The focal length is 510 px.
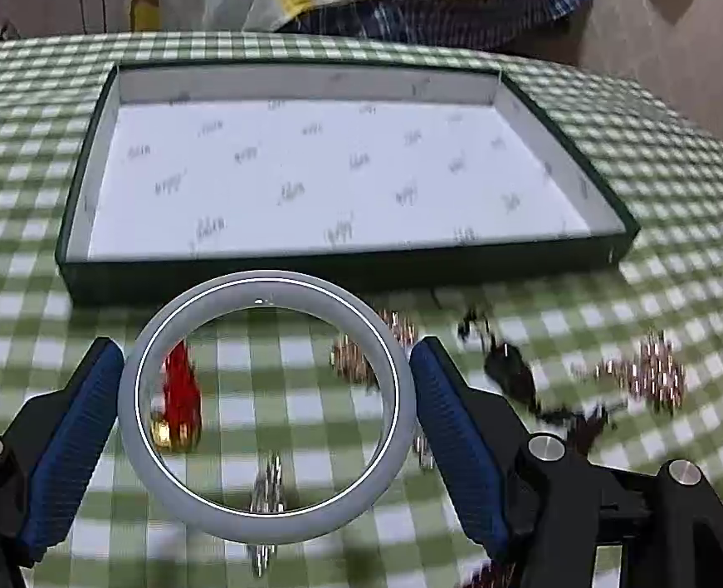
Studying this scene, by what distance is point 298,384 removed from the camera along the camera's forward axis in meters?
0.222

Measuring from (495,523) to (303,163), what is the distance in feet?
0.945

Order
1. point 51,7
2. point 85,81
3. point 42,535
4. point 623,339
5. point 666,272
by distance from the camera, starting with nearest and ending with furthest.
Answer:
point 42,535 → point 623,339 → point 666,272 → point 85,81 → point 51,7

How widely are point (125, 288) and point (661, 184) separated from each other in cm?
44.1

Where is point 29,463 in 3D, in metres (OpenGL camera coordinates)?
(-0.051, -0.030, -0.067)

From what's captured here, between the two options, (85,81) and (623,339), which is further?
(85,81)

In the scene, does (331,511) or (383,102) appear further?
(383,102)

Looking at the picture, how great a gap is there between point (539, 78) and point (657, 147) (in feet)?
0.568

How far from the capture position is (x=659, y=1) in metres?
1.283

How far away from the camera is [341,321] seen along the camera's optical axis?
13.3 centimetres

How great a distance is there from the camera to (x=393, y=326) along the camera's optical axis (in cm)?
24.9

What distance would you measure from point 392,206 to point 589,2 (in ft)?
5.411

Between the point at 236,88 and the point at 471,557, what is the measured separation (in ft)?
1.136

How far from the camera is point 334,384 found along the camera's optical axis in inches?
8.87

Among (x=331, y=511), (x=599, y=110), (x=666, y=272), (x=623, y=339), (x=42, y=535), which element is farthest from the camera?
(x=599, y=110)

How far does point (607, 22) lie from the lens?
4.734 ft

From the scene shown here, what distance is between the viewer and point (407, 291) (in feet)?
0.883

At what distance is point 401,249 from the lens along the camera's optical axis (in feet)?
0.779

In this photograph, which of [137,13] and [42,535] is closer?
[42,535]

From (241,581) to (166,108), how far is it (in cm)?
32.2

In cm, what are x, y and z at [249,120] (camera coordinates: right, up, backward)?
(-8.0, 12.5, -35.1)

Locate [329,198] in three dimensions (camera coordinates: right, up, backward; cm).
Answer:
(-1.9, 5.8, -30.7)

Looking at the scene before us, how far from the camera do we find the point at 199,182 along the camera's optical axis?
29.6cm
